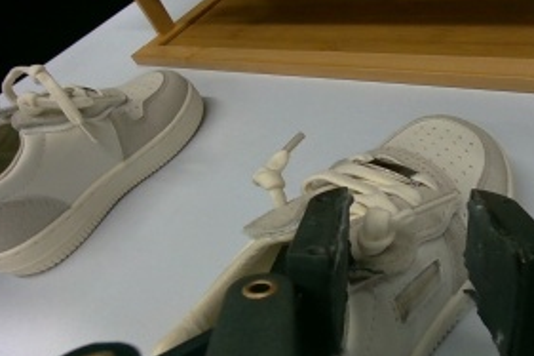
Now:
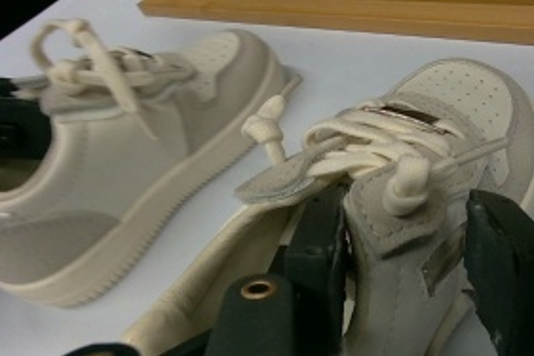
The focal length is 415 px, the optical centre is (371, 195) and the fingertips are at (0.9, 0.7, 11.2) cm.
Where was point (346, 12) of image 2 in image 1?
[302, 61]
